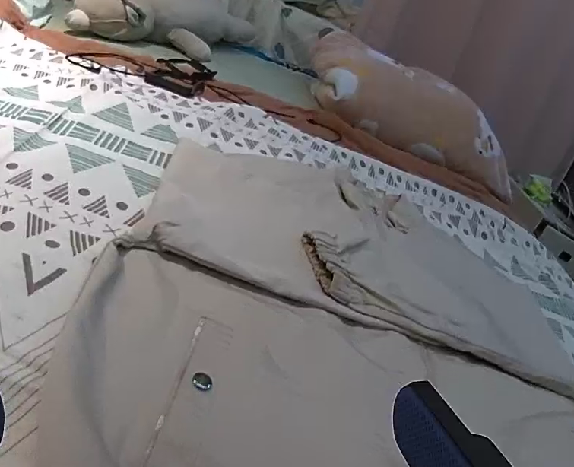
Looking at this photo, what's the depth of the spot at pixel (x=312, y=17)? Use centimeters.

Its depth is about 173.0 cm.

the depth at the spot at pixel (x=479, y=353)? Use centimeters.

Somewhere near 51.0 cm.

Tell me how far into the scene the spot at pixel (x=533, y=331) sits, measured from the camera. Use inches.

I'd estimate 25.8 in.

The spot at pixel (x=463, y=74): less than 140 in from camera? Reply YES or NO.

YES.

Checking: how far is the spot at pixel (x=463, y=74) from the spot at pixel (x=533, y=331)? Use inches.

approx 53.9 in

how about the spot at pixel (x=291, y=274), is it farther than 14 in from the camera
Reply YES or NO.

YES.

